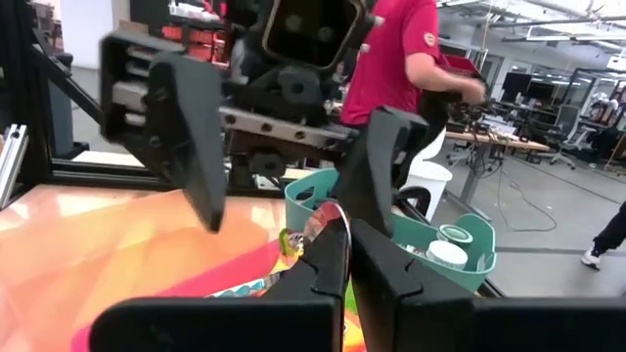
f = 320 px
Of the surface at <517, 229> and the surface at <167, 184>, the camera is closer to the surface at <167, 184>.
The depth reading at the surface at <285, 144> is 193 millimetres.
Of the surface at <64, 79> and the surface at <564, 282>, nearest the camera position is the surface at <64, 79>.
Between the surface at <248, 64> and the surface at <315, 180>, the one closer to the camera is the surface at <248, 64>.
